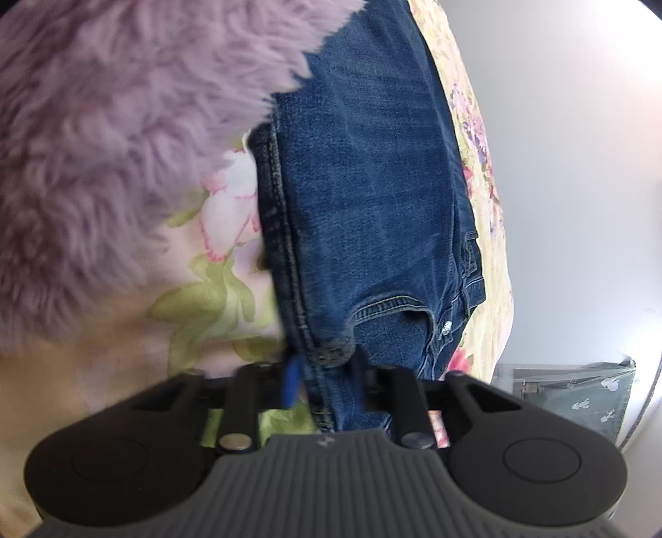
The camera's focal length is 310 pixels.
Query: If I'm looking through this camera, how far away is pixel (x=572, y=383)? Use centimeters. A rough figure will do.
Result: 164cm
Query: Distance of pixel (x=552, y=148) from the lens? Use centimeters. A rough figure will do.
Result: 148cm
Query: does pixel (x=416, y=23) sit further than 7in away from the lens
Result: Yep
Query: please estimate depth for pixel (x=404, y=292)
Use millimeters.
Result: 231mm
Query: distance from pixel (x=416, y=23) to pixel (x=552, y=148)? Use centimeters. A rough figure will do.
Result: 172cm
